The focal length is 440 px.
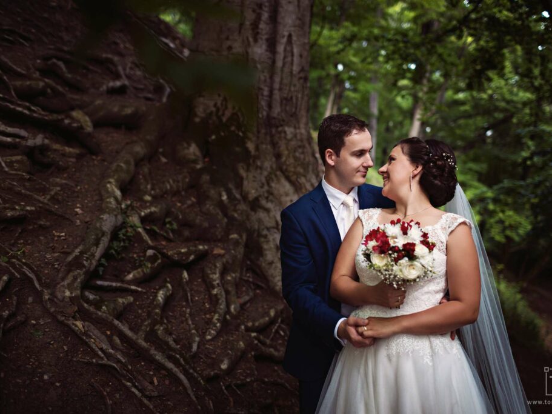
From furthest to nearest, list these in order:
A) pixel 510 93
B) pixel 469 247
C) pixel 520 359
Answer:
1. pixel 510 93
2. pixel 520 359
3. pixel 469 247

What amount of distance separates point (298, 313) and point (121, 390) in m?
1.53

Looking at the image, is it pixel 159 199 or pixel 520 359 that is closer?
pixel 159 199

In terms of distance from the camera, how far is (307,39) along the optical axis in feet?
17.3

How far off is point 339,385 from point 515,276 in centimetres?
1576

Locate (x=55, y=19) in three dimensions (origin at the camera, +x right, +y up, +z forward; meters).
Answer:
(-3.53, 3.00, 7.12)

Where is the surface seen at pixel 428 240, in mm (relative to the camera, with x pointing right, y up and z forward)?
(702, -157, 1996)

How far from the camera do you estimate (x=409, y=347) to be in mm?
2220

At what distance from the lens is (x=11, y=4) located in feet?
24.3

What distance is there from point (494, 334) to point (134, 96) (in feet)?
19.6

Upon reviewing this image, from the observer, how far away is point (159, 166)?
520cm

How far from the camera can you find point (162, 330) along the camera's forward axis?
3717 millimetres

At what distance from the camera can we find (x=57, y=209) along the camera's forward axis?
407cm

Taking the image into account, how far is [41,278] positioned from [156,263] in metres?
1.02

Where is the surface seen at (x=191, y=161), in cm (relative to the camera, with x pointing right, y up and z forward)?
(-99, 53, 514)

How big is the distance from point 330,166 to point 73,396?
2.29 metres

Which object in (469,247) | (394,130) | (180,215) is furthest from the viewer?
(394,130)

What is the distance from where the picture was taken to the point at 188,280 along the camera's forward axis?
14.4 feet

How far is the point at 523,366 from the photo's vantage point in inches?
258

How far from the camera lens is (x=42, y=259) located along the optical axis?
11.9 feet

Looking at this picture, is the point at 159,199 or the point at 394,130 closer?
the point at 159,199

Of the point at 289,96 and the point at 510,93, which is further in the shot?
the point at 510,93

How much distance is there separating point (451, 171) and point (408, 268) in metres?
0.74
